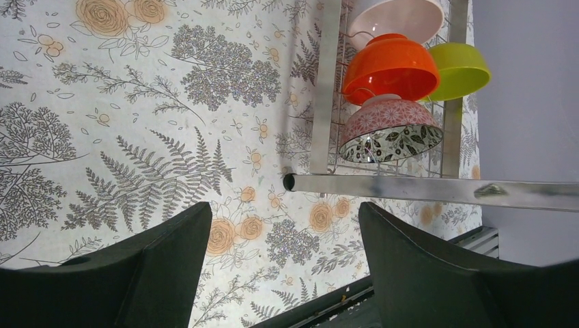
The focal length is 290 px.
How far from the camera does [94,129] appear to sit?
25.6cm

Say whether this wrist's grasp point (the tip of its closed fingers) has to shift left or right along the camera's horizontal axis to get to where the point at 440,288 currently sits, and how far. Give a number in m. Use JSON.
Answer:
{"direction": "right", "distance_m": 0.038}

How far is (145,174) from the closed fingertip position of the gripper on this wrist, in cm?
18.9

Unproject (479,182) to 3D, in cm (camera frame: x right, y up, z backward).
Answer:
(14.5, -1.1, -22.4)

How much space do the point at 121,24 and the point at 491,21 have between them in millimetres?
777

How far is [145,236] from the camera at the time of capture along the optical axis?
95 millimetres

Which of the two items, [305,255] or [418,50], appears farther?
[305,255]

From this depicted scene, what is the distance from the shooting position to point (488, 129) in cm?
70.2

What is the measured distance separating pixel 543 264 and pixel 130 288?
87.2cm

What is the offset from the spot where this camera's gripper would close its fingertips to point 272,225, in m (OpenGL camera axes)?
(-0.021, -0.053, -0.209)

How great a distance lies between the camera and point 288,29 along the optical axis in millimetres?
374

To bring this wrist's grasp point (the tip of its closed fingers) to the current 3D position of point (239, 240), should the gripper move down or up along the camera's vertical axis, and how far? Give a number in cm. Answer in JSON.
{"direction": "down", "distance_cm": 6.4}

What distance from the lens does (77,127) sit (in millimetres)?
249

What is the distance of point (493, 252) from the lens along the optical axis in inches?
28.19

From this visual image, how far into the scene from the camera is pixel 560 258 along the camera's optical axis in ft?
2.09

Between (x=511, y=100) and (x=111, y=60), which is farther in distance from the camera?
(x=511, y=100)

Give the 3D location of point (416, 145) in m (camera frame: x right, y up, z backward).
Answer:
(0.159, 0.028, -0.369)

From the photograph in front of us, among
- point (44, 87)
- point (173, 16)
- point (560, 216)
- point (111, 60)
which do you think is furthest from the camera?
point (560, 216)

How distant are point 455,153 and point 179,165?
0.42m

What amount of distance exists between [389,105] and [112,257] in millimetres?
284

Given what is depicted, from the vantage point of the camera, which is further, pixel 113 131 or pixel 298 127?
pixel 298 127

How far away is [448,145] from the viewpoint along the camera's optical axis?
48.4 centimetres

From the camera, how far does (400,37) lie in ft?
1.07

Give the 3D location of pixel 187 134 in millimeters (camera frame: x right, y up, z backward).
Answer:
(-106, 34, -302)

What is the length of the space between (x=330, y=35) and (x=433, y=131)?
156 millimetres

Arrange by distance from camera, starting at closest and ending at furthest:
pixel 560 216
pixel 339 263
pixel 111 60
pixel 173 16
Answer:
1. pixel 111 60
2. pixel 173 16
3. pixel 339 263
4. pixel 560 216

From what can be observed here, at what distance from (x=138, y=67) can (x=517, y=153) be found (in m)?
0.77
